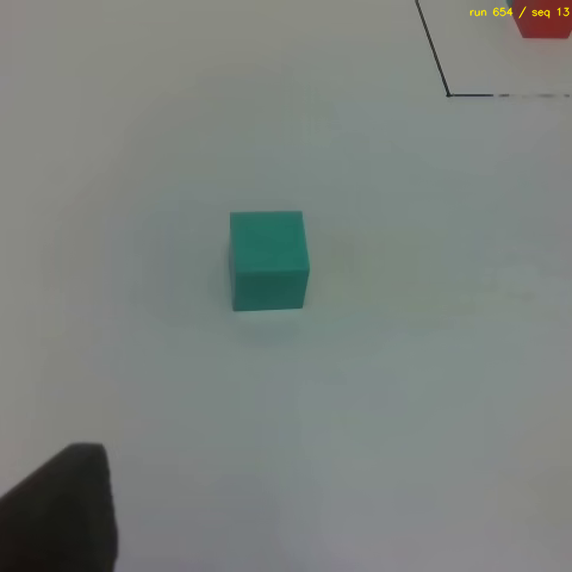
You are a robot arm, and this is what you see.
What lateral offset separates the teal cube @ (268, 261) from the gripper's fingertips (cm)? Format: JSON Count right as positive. {"right_cm": -3.7}
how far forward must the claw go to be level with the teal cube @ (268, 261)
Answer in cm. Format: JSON {"estimate_cm": 21.9}
